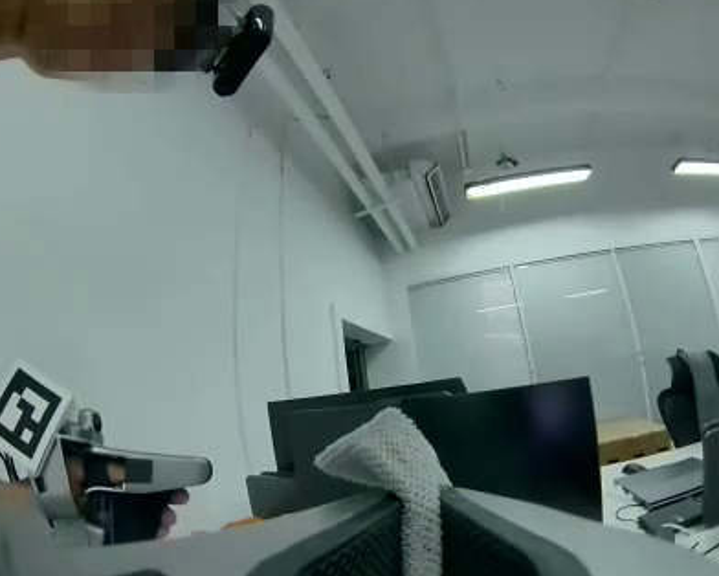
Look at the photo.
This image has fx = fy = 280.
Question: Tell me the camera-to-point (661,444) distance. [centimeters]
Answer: about 113cm

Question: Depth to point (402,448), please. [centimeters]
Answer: about 9cm

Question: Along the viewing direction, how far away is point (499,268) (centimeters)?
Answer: about 281cm

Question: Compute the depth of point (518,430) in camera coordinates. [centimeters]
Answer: about 30cm

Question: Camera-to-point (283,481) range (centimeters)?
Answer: about 62cm

